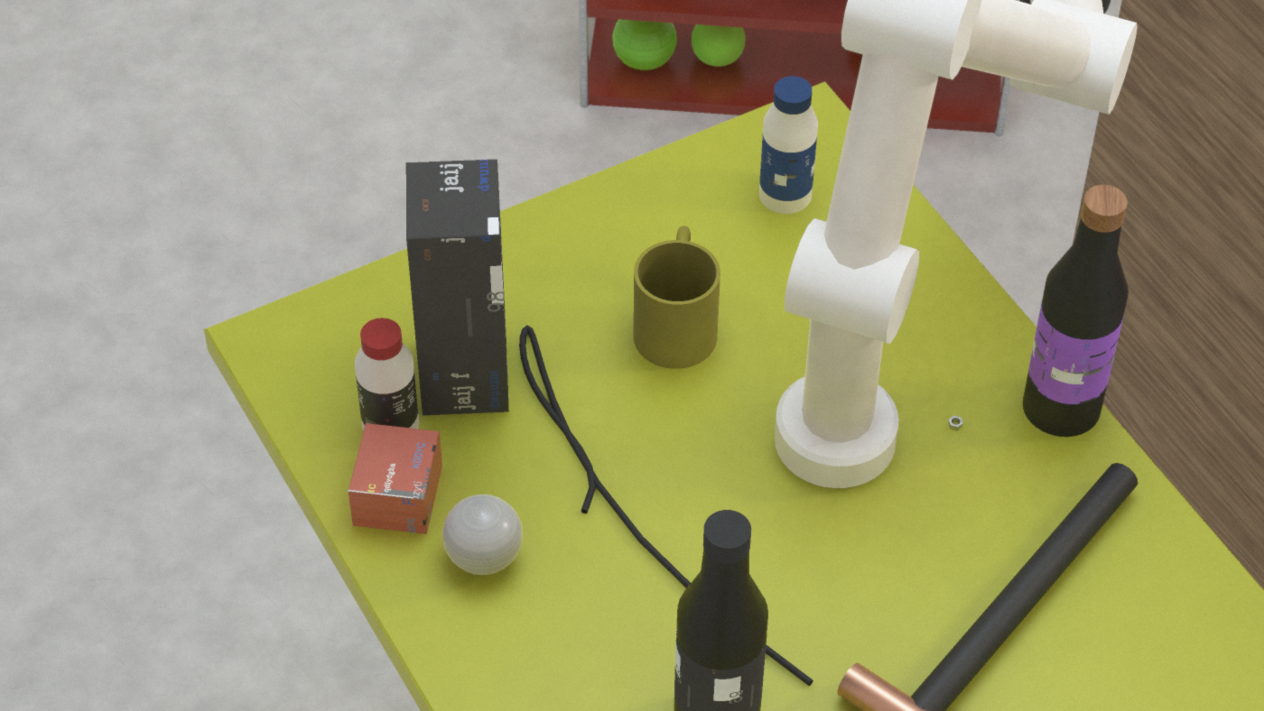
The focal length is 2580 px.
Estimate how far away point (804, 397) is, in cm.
191.0
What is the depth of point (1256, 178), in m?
2.284
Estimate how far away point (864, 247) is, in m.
1.774
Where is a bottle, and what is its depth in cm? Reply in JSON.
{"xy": [788, 148], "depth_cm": 205.1}
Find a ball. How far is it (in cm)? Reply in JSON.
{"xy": [482, 534], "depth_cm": 183.7}
